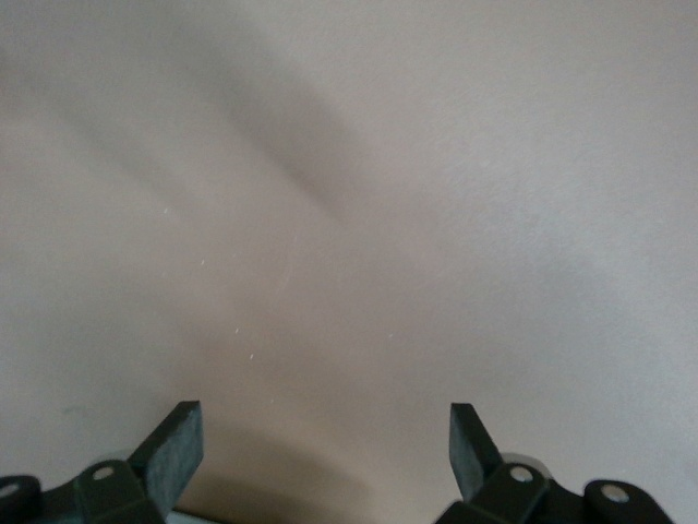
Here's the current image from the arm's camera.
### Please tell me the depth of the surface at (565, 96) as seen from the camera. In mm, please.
approximately 245mm

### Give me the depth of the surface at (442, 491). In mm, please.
approximately 395mm

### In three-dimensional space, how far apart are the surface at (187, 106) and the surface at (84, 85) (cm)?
approximately 6.1cm

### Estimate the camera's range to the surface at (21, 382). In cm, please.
approximately 34.9cm

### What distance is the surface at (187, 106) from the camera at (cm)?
approximately 25.2cm

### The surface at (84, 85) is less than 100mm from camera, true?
no

